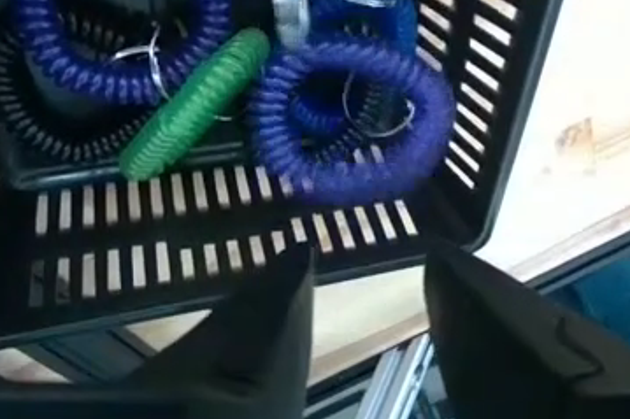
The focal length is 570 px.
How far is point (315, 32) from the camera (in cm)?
14.6
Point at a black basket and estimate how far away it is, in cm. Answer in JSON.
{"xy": [21, 260], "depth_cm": 16.1}
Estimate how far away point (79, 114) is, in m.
0.171
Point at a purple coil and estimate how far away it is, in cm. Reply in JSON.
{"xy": [348, 183], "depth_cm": 16.5}
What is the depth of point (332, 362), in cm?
29.7
